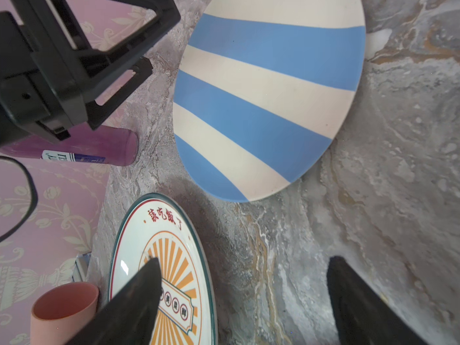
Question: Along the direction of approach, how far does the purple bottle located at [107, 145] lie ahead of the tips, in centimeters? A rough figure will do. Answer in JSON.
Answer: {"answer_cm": 21}

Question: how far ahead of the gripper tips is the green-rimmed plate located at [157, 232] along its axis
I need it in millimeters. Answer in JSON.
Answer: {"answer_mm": 123}

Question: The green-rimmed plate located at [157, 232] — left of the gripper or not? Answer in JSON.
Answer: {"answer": true}

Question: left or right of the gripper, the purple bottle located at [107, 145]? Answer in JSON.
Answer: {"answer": "left"}

